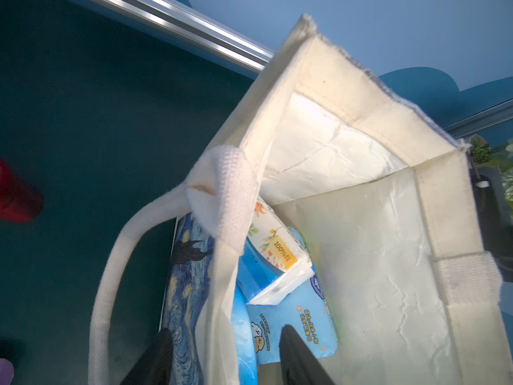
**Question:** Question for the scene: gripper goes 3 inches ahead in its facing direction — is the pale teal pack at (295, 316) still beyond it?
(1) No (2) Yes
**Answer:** 2

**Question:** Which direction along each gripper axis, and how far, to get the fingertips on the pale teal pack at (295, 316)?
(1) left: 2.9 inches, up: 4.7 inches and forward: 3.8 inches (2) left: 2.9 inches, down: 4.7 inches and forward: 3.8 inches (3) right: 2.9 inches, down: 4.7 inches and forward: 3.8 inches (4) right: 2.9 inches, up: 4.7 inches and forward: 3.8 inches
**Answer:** 3

